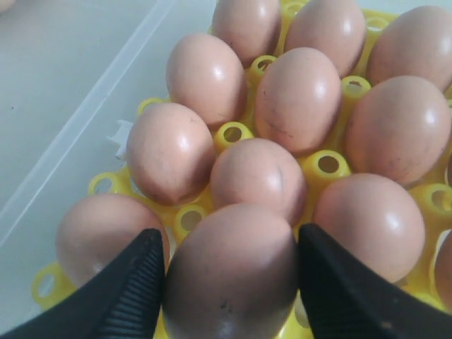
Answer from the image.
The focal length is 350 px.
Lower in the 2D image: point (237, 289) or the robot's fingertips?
point (237, 289)

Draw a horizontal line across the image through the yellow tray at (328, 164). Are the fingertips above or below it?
below

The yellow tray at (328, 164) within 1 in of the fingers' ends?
no

